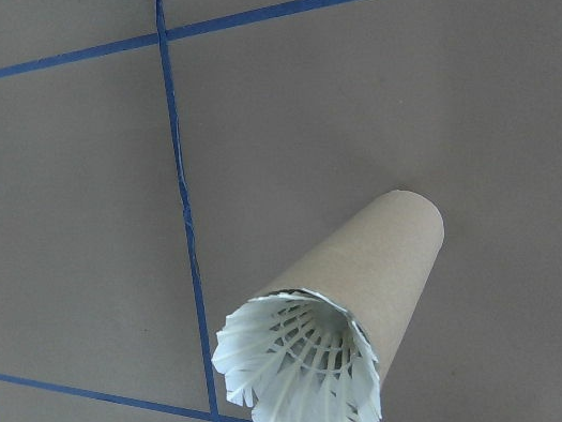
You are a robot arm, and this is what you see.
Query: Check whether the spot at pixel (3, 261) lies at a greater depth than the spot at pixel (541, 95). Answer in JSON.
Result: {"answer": true}
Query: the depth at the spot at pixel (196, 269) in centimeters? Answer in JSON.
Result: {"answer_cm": 48.1}
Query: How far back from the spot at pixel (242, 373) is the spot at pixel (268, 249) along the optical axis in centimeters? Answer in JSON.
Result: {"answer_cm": 20.0}
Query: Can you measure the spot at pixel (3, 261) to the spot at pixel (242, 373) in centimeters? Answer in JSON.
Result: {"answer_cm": 45.7}
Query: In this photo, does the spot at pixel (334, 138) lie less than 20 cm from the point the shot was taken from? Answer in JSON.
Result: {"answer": false}
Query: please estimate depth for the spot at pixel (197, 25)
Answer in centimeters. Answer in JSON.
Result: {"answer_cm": 43.1}
